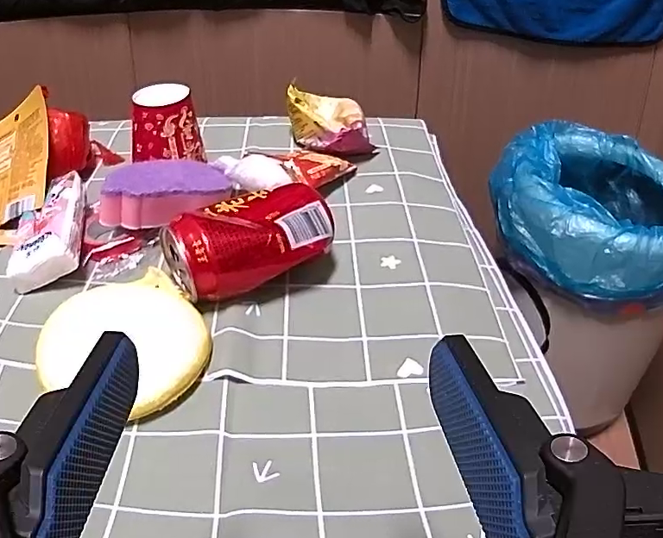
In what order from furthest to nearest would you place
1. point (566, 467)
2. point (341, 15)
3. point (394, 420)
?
point (341, 15) → point (394, 420) → point (566, 467)

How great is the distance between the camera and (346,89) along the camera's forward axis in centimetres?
71.7

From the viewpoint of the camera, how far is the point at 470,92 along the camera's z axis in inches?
27.47

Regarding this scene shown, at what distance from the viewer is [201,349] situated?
0.286m

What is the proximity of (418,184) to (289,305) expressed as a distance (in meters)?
0.186

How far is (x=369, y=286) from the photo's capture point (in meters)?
0.354

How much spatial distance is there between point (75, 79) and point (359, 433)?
2.471 feet

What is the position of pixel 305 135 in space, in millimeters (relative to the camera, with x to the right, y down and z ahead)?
(-24, -125, 489)

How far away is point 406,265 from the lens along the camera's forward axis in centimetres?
37.0

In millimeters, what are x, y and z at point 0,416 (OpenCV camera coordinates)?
(-181, 89, 247)

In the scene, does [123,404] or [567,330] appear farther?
[567,330]

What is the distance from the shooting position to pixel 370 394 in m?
0.283

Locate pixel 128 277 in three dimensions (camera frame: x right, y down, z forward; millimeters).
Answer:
(-141, 8, 351)

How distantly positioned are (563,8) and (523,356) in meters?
0.517

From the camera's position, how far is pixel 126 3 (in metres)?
0.651

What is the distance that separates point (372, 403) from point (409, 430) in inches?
1.00

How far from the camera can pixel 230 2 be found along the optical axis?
0.645 metres

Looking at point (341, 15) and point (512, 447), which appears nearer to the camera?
point (512, 447)

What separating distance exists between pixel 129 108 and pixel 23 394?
2.048ft

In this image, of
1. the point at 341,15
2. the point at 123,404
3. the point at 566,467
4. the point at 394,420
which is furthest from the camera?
the point at 341,15

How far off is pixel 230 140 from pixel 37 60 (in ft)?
1.623

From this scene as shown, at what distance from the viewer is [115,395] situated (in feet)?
0.324
